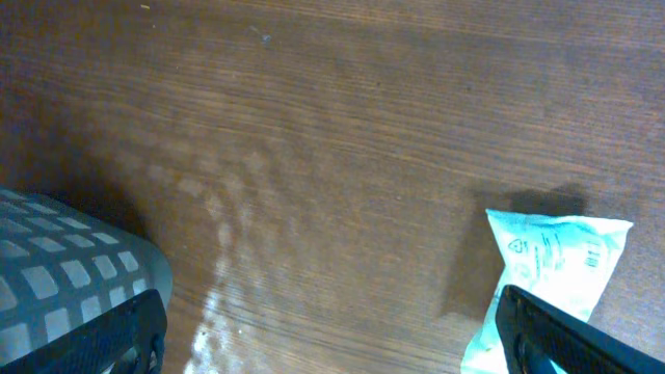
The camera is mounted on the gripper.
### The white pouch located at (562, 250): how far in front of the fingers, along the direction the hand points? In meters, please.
0.097 m.

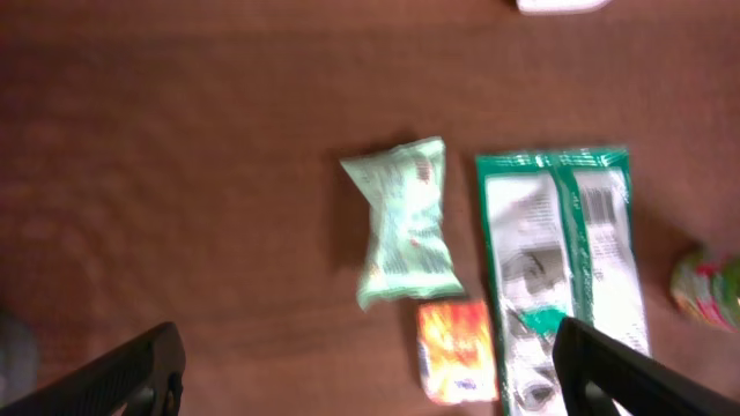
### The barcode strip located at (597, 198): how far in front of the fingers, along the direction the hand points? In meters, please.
0.223 m.

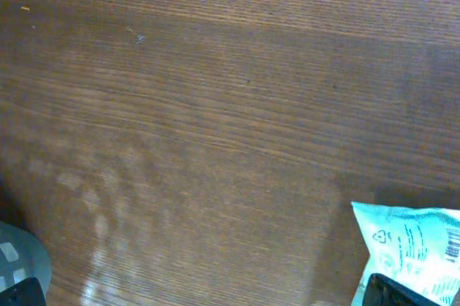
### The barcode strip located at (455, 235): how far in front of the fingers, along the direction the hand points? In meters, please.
0.102 m.

